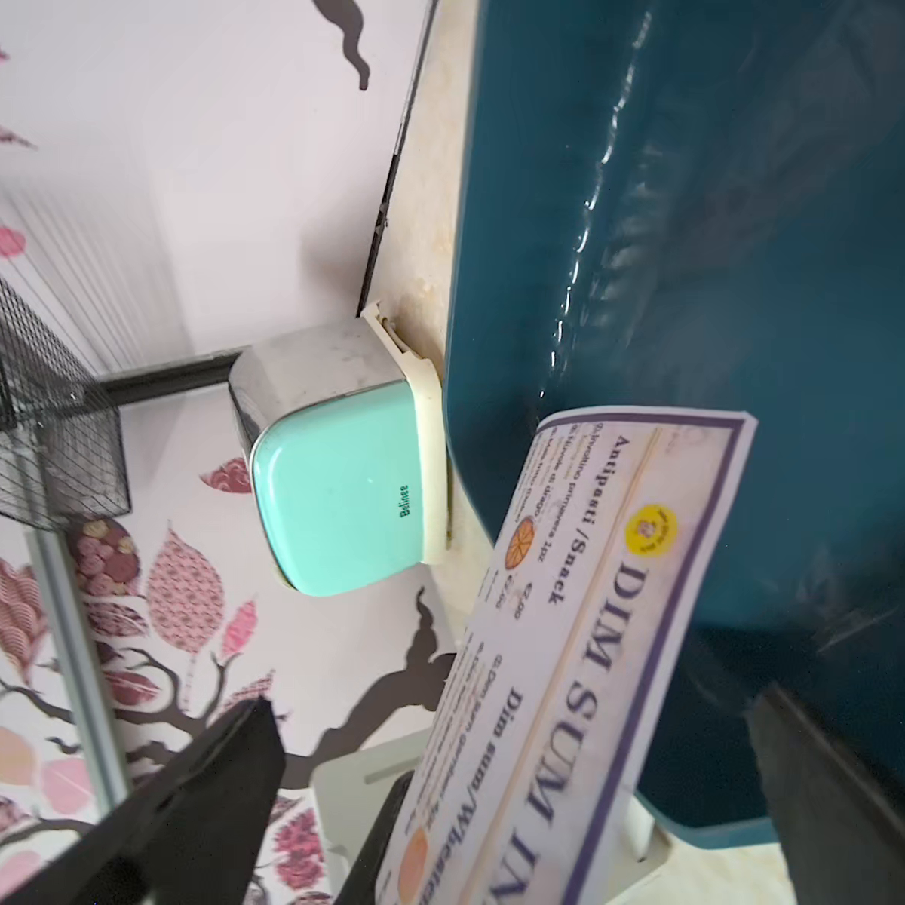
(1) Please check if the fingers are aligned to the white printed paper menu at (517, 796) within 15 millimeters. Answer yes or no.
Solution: No.
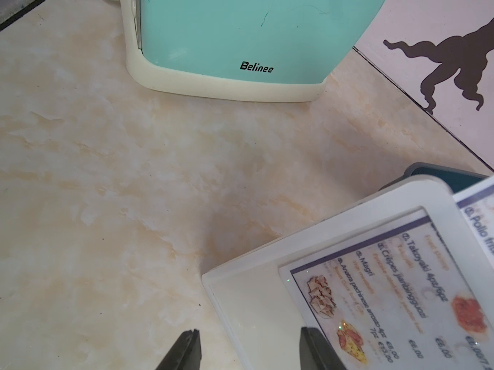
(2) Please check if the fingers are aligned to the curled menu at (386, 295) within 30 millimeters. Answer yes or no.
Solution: No.
